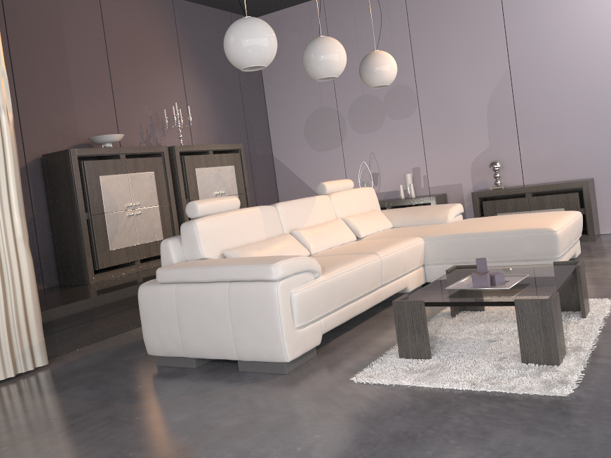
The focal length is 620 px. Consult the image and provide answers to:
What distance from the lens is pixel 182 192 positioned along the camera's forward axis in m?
5.83

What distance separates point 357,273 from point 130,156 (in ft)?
9.79

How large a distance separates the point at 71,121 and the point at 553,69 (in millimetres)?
4529

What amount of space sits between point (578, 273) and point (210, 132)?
15.1 feet

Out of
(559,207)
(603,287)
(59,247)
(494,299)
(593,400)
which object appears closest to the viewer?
(593,400)

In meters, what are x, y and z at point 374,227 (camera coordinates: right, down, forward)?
(0.54, -0.01, 4.85)

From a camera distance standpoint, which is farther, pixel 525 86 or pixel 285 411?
pixel 525 86

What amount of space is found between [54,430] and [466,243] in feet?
9.11

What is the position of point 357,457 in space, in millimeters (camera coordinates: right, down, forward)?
(163, 719, 1993)

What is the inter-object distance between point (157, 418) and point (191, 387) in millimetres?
360

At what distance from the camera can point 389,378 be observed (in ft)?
8.71

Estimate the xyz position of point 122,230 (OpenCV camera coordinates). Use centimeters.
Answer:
(-153, 1, 517)

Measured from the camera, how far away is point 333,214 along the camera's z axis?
4682 mm

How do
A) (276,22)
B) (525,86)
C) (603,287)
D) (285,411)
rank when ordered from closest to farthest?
(285,411), (603,287), (525,86), (276,22)

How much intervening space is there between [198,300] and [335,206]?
1.88 metres

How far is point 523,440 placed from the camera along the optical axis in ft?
6.43

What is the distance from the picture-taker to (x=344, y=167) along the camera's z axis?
7344 mm

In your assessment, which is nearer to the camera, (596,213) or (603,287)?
(603,287)

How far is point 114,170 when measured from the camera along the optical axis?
514 cm

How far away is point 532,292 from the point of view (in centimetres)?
275

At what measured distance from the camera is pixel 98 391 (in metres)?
3.06

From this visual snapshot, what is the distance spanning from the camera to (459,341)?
305 cm

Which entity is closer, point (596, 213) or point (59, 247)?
point (59, 247)
